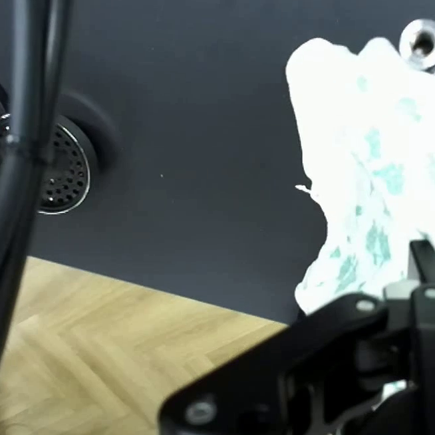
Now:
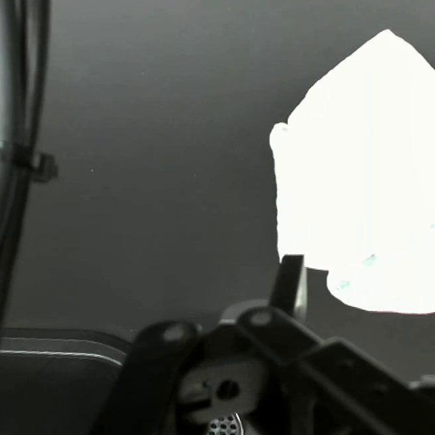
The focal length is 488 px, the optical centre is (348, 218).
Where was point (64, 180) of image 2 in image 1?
out of view
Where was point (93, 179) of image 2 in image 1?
out of view
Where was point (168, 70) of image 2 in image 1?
out of view
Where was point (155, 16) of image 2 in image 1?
out of view
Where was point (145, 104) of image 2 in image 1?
out of view
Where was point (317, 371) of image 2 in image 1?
on the gripper
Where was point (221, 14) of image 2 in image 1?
out of view
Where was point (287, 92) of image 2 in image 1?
out of view
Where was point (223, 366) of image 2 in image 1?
on the gripper
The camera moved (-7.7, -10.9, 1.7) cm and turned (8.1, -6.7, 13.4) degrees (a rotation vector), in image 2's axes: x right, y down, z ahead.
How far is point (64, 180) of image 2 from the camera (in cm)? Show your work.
Same point in image 1: out of view, so can't triangulate
Estimated depth ≈ 39.8 cm
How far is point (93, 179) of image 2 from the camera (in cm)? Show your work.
Same point in image 1: out of view, so can't triangulate
Estimated depth ≈ 39.5 cm
